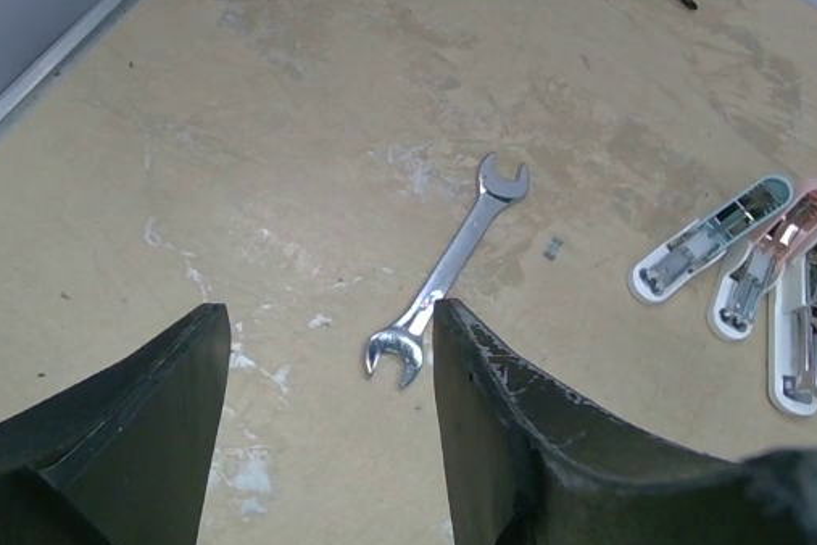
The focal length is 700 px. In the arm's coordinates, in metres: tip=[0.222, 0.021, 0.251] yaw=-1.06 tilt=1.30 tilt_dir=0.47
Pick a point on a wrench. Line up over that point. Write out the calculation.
Wrench: pixel (398, 339)
Going straight down, the gripper lands at: (268, 448)
Error right in the image: about 0.070 m
Error up in the image: about 0.061 m
Image right, in the arm's axes = (cos(yaw), sin(yaw)) = (cos(-1.06), sin(-1.06)) = (0.489, -0.872)
Image up, in the arm's axes = (-sin(yaw), cos(yaw)) = (0.872, 0.489)
Move = error right * image right + error up * image up = 0.070 * (0.489, -0.872) + 0.061 * (0.872, 0.489) = (0.087, -0.031) m
New position = tip + move = (0.222, 0.021) + (0.087, -0.031) = (0.309, -0.010) m
Length of the move = sqrt(0.087^2 + (-0.031)^2) = 0.092 m
Lined up before moving (within 0.02 m)? 0.092 >= 0.02, so no
